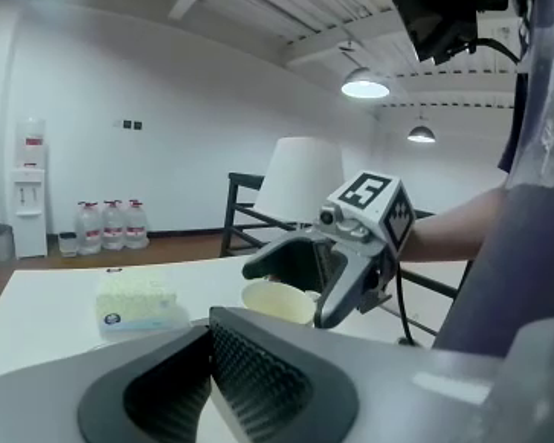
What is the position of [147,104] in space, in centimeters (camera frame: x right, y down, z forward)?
(-137.8, -132.0, 207.9)

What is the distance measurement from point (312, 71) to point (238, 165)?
2.229 meters

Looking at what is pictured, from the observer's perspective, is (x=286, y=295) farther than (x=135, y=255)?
No

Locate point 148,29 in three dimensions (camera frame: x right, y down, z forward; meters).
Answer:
(-1.295, -2.199, 1.812)

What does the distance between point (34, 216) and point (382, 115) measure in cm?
646.0

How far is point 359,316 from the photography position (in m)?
0.545

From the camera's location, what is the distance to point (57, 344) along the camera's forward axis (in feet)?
0.736

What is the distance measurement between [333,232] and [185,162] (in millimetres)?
2667

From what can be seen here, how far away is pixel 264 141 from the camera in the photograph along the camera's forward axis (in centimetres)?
330.5

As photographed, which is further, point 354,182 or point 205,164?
point 205,164

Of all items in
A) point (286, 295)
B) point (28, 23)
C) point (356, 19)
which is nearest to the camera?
point (286, 295)

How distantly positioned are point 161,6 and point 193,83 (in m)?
1.043

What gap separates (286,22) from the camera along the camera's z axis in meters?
2.549

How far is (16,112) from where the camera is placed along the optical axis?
111.8 centimetres

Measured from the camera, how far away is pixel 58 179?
5.333ft

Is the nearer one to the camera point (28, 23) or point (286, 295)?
point (286, 295)

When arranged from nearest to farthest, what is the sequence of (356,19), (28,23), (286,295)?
1. (286,295)
2. (28,23)
3. (356,19)

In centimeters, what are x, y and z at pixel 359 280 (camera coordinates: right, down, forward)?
(8.0, 5.6, 22.6)

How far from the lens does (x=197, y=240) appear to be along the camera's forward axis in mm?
2829

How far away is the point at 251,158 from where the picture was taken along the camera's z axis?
3.218 meters

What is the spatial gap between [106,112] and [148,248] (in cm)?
160.5

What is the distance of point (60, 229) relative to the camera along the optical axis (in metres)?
1.750

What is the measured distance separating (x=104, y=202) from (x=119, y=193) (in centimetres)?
20.5
